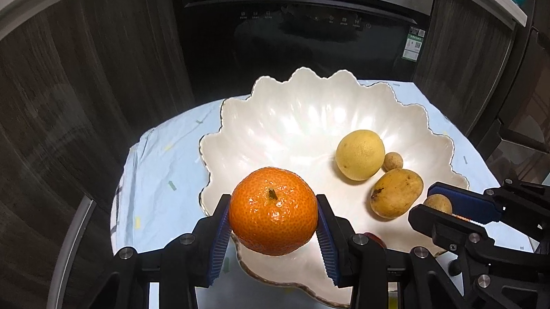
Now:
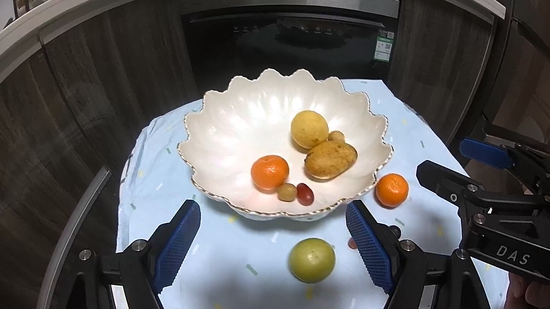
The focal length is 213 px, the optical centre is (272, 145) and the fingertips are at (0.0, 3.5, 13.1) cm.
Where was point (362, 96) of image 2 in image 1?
[418, 109]
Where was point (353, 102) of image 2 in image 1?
[409, 117]
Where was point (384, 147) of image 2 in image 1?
[455, 177]
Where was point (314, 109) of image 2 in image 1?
[362, 123]
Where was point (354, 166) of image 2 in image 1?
[419, 198]
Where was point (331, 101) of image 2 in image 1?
[381, 113]
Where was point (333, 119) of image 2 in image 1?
[383, 135]
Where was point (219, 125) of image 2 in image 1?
[246, 148]
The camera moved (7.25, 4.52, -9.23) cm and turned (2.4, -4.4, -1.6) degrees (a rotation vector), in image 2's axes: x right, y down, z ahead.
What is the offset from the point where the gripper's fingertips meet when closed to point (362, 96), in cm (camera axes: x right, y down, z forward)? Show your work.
In image 1: (418, 109)
Lens distortion: too large to triangulate
Depth by eye ≈ 31.0 cm
Right of the camera ≈ 14.2 cm
Down from the camera ≈ -7.8 cm
Offset = (right, down, depth) - fingertips = (14.2, -7.8, 31.0) - (0.0, 3.5, 13.1) = (14.2, -11.3, 17.9) cm
Between the fingers? no
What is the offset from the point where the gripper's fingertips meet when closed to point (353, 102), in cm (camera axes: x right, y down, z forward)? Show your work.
In image 1: (409, 117)
Lens distortion: too large to triangulate
Depth by eye ≈ 32.3 cm
Right of the camera ≈ 13.2 cm
Down from the camera ≈ -6.9 cm
Offset = (right, down, depth) - fingertips = (13.2, -6.9, 32.3) - (0.0, 3.5, 13.1) = (13.2, -10.4, 19.2) cm
Between the fingers? no
